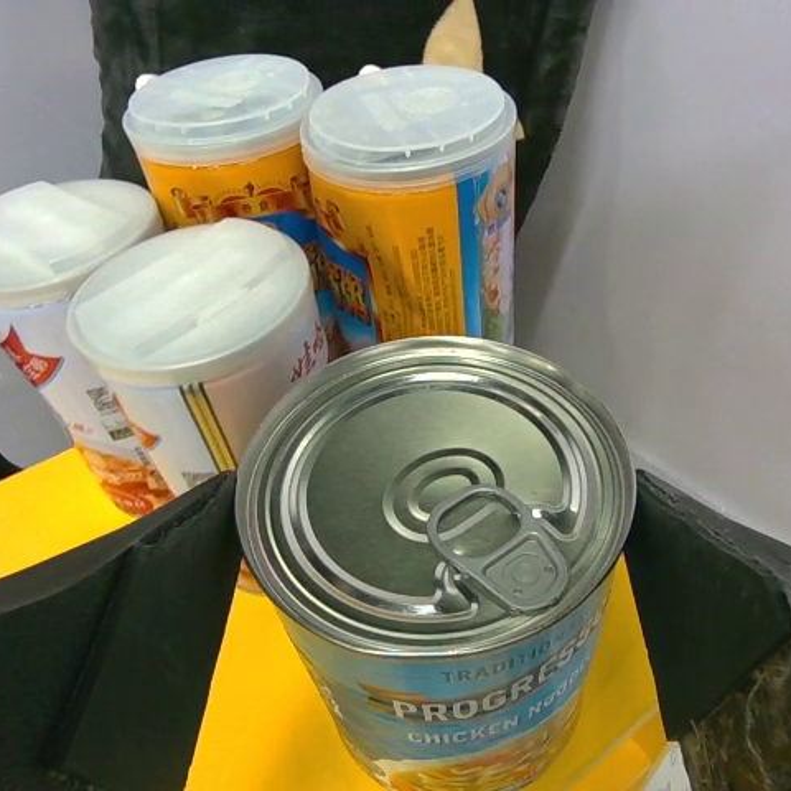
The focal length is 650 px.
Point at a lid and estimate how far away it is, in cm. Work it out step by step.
Pixel: (482, 514)
Edge pixels: (238, 496), (633, 496)
Size in the image = 633 - 238 = 395 px
Real size ≈ 7.4 cm
Distance = focal length * real size / size in the image = 650 * 7.4 / 395 = 12.2 cm
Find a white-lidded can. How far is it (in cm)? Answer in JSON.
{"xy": [23, 251], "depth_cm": 19.5}
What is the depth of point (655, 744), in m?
0.323
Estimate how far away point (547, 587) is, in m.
0.104
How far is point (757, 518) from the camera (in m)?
0.634
